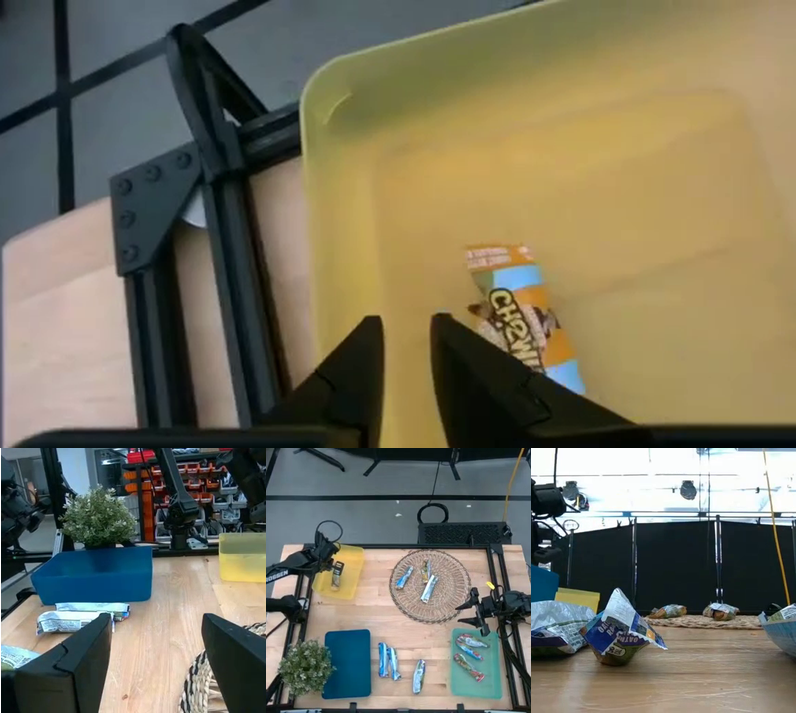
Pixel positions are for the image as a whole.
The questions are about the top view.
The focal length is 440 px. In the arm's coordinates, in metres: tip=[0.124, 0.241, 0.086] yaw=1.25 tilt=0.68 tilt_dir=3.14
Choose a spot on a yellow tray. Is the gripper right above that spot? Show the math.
Yellow tray: pixel (687, 179)
Where the gripper would land: (439, 353)
Offset right in the image: about 0.113 m
Offset up in the image: about 0.071 m
Image right, in the arm's axes = (cos(yaw), sin(yaw)) = (cos(1.25), sin(1.25)) = (0.315, 0.949)
Image up, in the arm's axes = (-sin(yaw), cos(yaw)) = (-0.949, 0.315)
Move = offset right * image right + offset up * image up = 0.113 * (0.315, 0.949) + 0.071 * (-0.949, 0.315) = (-0.032, 0.130) m
Goal = tip + move = (0.124, 0.241) + (-0.032, 0.130) = (0.092, 0.371) m
Length of the move = sqrt((-0.032)^2 + 0.130^2) = 0.134 m
Lined up (within 0.02 m)? 0.134 >= 0.02, so no
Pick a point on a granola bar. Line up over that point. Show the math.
Granola bar: pixel (521, 309)
Where the gripper would land: (439, 353)
Offset right in the image: about 0.035 m
Offset up in the image: about 0.014 m
Image right, in the arm's axes = (cos(yaw), sin(yaw)) = (cos(1.25), sin(1.25)) = (0.315, 0.949)
Image up, in the arm's axes = (-sin(yaw), cos(yaw)) = (-0.949, 0.315)
Move = offset right * image right + offset up * image up = 0.035 * (0.315, 0.949) + 0.014 * (-0.949, 0.315) = (-0.002, 0.038) m
Goal = tip + move = (0.124, 0.241) + (-0.002, 0.038) = (0.122, 0.279) m
Length of the move = sqrt((-0.002)^2 + 0.038^2) = 0.038 m
Lined up before moving (within 0.02 m)? 0.038 >= 0.02, so no
